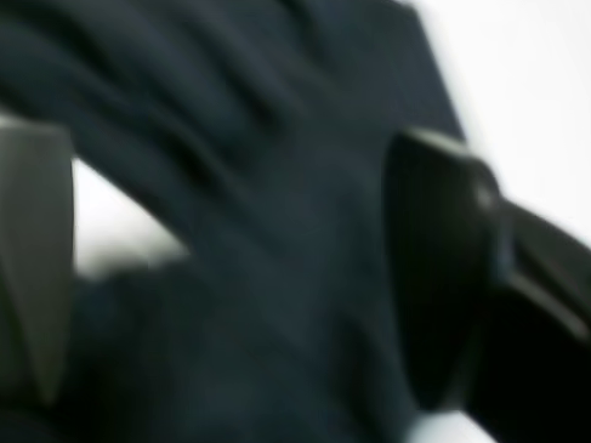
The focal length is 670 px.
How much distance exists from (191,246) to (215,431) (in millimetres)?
52

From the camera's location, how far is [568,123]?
0.779ft

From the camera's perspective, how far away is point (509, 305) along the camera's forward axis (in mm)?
82

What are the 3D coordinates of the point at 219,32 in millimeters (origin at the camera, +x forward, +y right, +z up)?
(215, -25, 61)

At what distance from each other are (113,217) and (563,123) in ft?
0.506

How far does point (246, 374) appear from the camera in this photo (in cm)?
18.0

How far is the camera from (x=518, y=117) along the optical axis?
0.232 meters

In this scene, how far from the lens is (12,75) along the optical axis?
0.636ft

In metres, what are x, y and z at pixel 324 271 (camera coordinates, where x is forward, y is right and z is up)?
(0.197, 0.008, -0.015)

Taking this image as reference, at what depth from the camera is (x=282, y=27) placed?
0.223 meters

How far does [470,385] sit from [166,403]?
0.334 feet

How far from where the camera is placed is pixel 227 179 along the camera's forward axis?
19.9 cm

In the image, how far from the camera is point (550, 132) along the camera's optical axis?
23.4cm

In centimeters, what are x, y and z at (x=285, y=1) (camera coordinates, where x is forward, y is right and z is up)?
(22.7, -0.4, 7.4)

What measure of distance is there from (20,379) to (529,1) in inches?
8.92

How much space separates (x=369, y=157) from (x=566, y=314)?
0.143m

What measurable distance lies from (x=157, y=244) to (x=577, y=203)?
137 mm

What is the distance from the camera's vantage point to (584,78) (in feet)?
0.809
